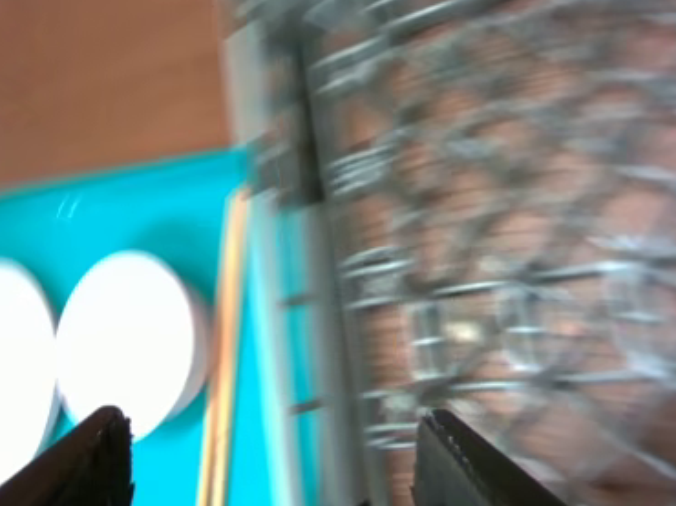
Moving forward 47 cm along where it's aimed, does the hand stay short of the rack located at <550, 170>? True or false?
Answer: False
teleop check: sideways distance from claw to the rack located at <550, 170>? Roughly is fine.
Answer: Just about 15 cm right.
